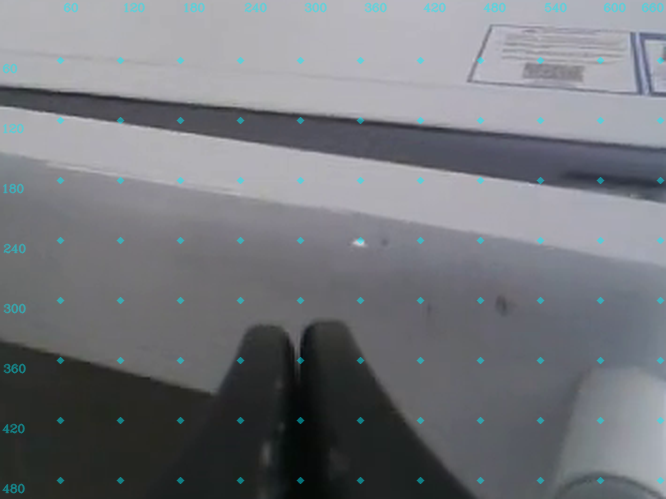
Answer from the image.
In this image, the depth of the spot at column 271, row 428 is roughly 0.09 meters.
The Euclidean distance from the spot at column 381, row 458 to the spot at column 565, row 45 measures 0.23 meters.
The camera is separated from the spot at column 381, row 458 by 0.09 meters.
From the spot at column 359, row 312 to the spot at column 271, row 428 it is 0.09 meters.
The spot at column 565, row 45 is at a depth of 0.29 meters.
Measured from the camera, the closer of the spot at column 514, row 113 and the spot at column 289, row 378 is the spot at column 289, row 378.
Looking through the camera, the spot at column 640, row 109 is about 0.23 meters away.
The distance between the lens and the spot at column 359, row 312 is 0.18 meters.
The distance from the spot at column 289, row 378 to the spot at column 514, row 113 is 0.15 meters.
